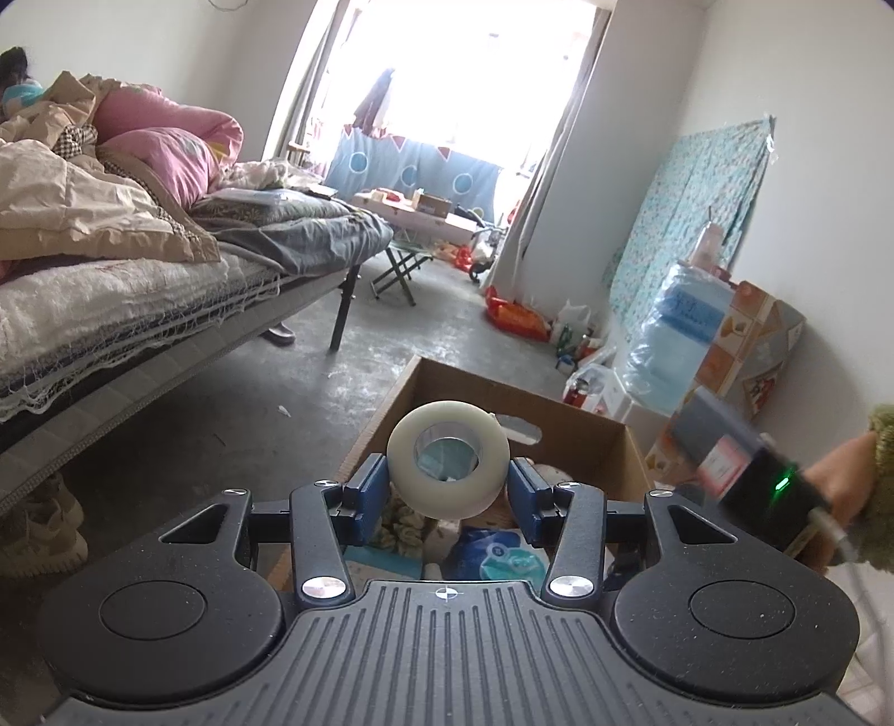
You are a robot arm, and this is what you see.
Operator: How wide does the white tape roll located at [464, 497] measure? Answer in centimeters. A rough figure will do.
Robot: 4 centimeters
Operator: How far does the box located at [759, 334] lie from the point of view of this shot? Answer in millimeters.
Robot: 698 millimeters
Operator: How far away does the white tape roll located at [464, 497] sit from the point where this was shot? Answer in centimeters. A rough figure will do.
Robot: 13 centimeters
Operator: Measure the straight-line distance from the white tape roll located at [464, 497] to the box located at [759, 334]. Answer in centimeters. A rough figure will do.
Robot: 86 centimeters
